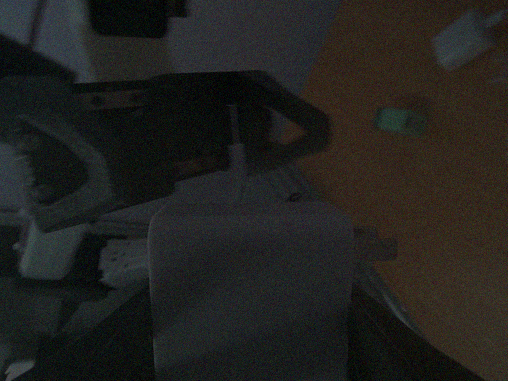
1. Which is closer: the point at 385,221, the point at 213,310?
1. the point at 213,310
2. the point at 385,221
1
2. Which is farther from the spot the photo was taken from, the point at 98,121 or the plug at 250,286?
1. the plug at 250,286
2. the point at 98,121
2
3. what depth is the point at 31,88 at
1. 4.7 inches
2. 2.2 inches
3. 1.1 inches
1
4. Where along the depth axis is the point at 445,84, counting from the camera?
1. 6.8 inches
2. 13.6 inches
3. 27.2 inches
2
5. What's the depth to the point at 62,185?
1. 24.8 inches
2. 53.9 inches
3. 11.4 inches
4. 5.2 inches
4
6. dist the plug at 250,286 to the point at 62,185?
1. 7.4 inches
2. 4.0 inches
2
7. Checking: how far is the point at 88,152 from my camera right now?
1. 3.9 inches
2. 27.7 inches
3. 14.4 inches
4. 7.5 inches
1
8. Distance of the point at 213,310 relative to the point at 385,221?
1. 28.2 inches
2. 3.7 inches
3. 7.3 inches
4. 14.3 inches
4
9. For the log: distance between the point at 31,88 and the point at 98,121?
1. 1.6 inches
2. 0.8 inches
1
